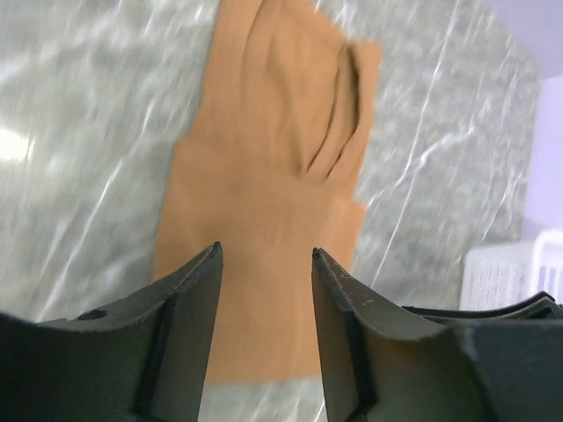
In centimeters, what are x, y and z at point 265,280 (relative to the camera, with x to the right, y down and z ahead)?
(-1.3, 5.7, 29.2)

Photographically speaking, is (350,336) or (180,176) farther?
(180,176)

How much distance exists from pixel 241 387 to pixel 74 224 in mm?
192

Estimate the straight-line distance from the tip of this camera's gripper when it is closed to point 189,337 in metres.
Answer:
0.058

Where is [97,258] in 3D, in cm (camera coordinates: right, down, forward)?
(-12.0, 2.9, 22.5)

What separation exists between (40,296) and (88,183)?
75mm

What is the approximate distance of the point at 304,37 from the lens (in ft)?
1.005

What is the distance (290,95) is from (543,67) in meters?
0.645

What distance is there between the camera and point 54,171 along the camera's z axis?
20.8cm

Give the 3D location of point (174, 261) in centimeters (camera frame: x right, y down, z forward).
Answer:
(-7.6, 3.5, 24.8)

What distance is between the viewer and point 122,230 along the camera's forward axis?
0.233m

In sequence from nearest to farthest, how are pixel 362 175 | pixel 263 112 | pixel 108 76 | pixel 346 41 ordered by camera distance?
pixel 108 76
pixel 263 112
pixel 346 41
pixel 362 175

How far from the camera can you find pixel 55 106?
0.676 ft

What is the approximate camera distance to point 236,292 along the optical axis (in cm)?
27.6

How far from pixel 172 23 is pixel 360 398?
0.265 meters

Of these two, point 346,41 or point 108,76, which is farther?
point 346,41

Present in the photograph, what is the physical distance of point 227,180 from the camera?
0.860 feet

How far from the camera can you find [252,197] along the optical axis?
27.5 cm

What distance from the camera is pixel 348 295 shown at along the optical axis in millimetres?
91

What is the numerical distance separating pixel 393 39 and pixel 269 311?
13.09 inches

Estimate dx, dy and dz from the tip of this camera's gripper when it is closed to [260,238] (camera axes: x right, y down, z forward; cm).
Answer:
(-1.0, 0.3, 13.6)

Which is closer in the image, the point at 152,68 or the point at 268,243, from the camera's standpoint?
the point at 152,68

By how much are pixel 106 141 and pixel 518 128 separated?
68.8cm

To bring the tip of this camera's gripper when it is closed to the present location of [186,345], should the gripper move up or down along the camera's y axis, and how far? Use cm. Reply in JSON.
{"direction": "down", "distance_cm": 1.9}

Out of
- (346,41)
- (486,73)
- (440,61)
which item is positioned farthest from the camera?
(486,73)

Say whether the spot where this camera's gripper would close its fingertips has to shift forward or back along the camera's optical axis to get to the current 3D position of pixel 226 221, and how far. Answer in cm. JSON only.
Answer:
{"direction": "forward", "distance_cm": 11.5}

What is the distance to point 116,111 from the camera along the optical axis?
22.6 centimetres
